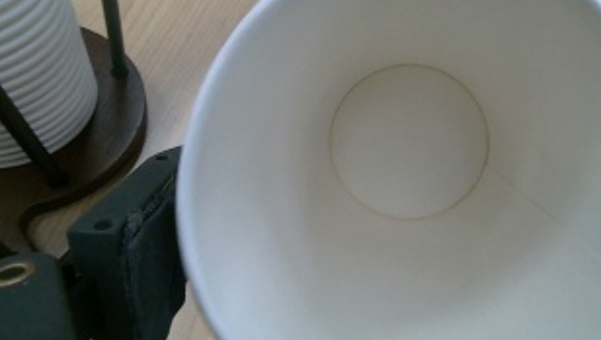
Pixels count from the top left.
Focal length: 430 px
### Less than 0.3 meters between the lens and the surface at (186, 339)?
Yes

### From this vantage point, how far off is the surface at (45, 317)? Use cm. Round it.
The camera is 5 centimeters from the surface at (45, 317).

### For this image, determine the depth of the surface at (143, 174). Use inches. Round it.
Approximately 3 inches.

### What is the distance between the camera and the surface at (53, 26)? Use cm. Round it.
Around 16 centimeters.

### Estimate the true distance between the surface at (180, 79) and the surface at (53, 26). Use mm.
About 86 millimeters apart.

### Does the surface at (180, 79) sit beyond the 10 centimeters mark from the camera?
Yes

